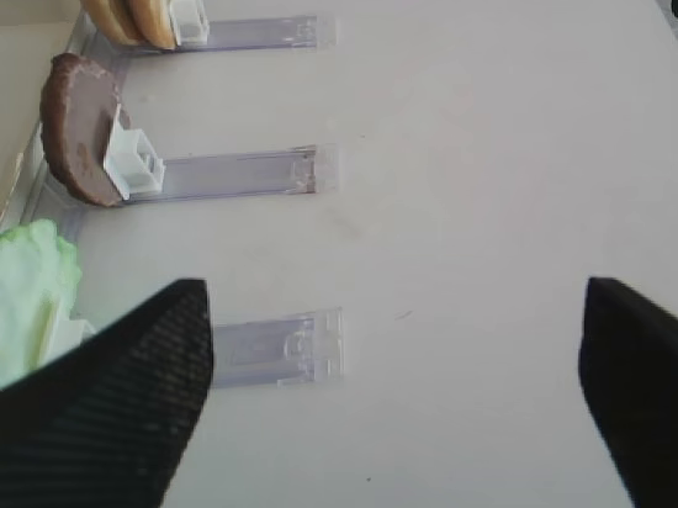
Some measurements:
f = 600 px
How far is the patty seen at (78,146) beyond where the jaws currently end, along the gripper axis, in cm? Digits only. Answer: 18.5
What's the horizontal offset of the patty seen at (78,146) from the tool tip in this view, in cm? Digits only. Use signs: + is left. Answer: +15.7
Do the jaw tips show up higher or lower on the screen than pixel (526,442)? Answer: higher
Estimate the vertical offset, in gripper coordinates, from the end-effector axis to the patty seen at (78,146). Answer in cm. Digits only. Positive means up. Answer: -2.1
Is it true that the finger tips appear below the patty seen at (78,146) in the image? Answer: yes
